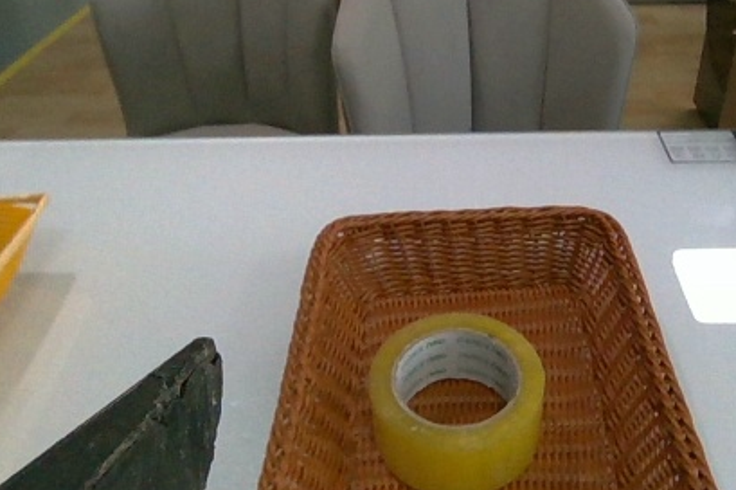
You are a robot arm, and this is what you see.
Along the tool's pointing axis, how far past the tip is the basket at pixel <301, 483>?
around 19.2 cm
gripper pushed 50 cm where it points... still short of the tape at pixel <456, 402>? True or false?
false
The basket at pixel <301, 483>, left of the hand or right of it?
left
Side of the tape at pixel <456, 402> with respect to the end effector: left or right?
left
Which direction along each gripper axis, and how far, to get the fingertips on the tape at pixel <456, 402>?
left: 1.1 cm / down: 29.7 cm / forward: 28.1 cm
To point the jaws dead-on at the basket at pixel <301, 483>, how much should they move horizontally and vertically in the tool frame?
left: 9.7 cm / down: 26.9 cm
